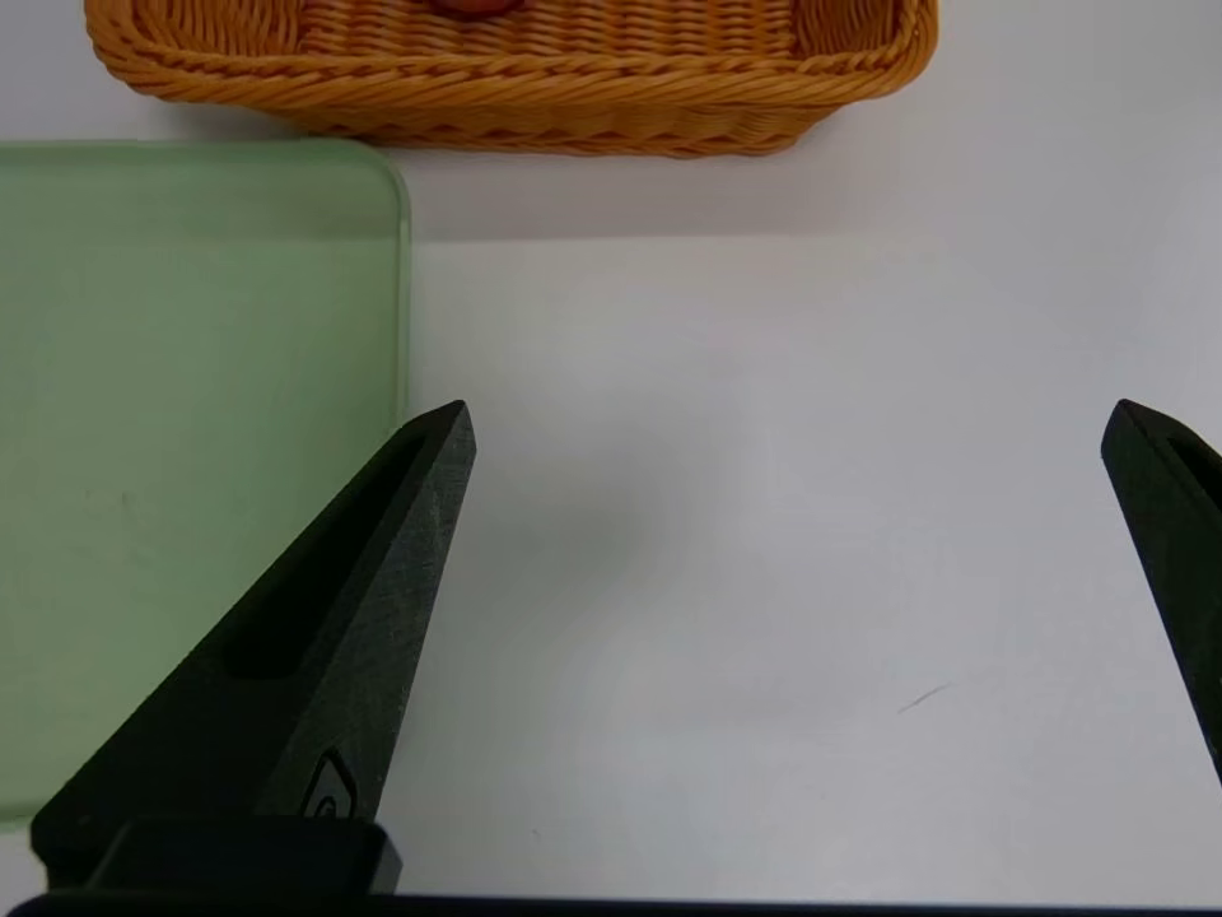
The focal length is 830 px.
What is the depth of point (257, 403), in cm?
33.7
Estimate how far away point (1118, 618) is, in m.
0.34
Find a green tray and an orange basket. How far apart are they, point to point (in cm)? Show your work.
Green tray: at (150, 291), depth ≈ 34.6 cm
Orange basket: at (676, 78), depth ≈ 29.2 cm
Offset across the image ≈ 23.3 cm
Depth offset = 34.6 - 29.2 = 5.4 cm
Total distance = √(offset across the image² + depth offset²) = √(23.3² + 5.4²) = 23.9 cm
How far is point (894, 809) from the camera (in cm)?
31.7
